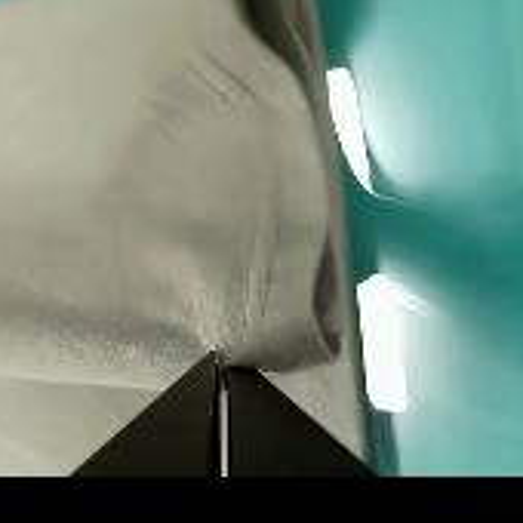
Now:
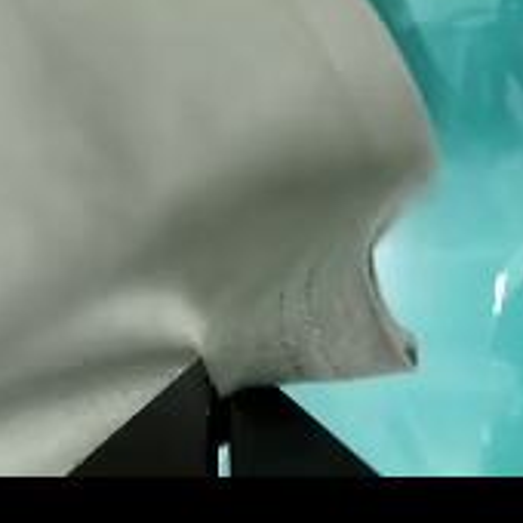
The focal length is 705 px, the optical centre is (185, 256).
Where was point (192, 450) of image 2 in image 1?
on the gripper
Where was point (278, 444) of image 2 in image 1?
on the gripper
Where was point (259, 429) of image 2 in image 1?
on the gripper
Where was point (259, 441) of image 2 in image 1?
on the gripper
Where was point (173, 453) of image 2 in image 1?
on the gripper
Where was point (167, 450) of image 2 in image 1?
on the gripper
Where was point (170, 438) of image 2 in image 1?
on the gripper
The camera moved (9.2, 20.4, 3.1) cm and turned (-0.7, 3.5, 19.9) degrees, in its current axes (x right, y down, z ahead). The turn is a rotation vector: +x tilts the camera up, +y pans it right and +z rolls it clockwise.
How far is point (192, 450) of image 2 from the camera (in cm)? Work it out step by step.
Same point in image 1: it moves with the camera, so can't triangulate
Depth by eye ≈ 13.6 cm
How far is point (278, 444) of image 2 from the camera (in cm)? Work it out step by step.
Same point in image 1: it moves with the camera, so can't triangulate
Depth by eye ≈ 13.6 cm
